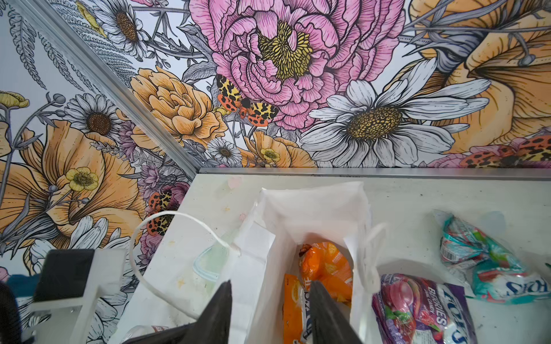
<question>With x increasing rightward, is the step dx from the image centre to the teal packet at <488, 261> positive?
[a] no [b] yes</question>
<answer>b</answer>
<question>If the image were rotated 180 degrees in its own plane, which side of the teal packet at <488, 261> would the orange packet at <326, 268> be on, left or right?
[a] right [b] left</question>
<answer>a</answer>
